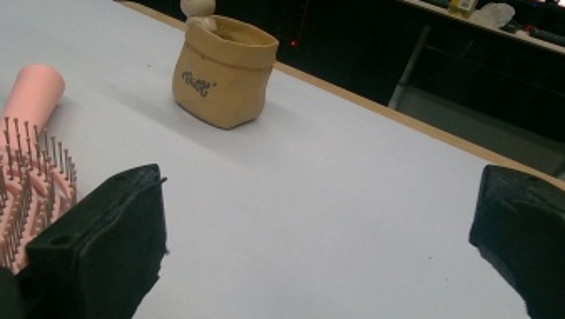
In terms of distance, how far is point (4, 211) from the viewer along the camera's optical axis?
176 millimetres

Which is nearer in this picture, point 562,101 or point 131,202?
point 131,202

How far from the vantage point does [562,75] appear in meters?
1.394

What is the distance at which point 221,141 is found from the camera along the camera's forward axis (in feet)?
0.984

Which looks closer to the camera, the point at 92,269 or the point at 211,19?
the point at 92,269

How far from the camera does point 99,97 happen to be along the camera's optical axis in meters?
0.311

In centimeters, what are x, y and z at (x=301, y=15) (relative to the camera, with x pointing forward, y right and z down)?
(175.7, 9.4, -69.8)

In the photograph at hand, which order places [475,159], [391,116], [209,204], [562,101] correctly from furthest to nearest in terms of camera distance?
[562,101]
[391,116]
[475,159]
[209,204]

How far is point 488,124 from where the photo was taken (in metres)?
1.538

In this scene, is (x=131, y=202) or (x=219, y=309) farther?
(x=219, y=309)

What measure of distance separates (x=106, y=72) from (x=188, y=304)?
0.893 feet

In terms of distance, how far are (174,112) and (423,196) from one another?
22.6cm

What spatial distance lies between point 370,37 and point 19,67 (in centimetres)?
151.1

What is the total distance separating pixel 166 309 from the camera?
6.53 inches

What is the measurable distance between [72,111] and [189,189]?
0.416ft

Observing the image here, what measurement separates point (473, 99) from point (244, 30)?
152.1 cm

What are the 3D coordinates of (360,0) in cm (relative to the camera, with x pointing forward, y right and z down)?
(105.7, 22.8, -46.6)

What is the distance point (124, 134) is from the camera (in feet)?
0.899

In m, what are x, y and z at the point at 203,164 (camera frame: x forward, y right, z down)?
(0.267, -0.058, 0.004)

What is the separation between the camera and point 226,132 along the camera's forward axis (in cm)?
31.2

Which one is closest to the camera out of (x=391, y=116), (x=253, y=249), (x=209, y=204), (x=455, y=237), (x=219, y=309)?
(x=219, y=309)

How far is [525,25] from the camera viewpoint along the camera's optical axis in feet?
4.352

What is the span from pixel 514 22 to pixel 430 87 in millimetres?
477
